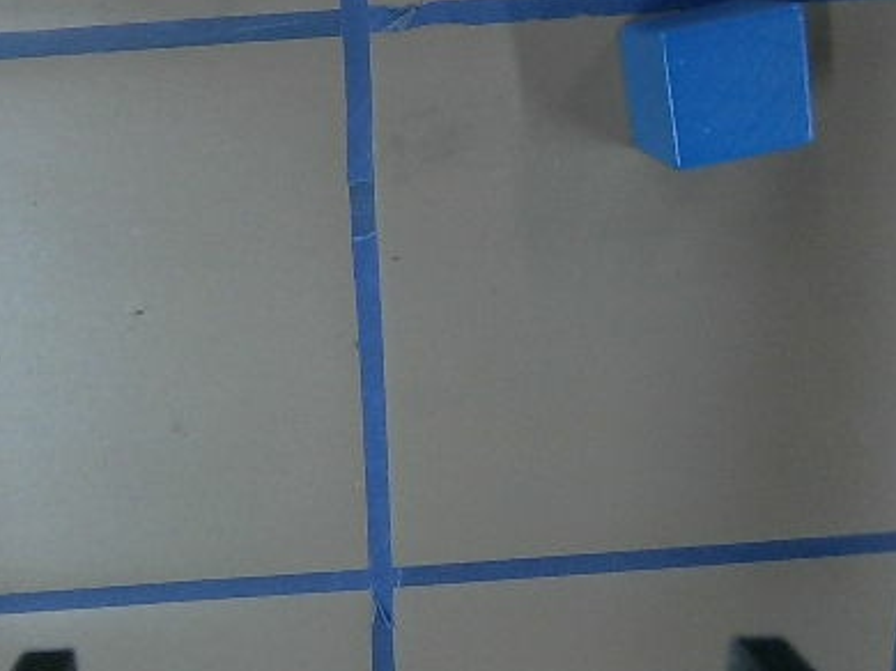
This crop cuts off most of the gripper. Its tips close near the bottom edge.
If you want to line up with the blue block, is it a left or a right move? right
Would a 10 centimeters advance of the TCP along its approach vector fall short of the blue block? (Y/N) Y
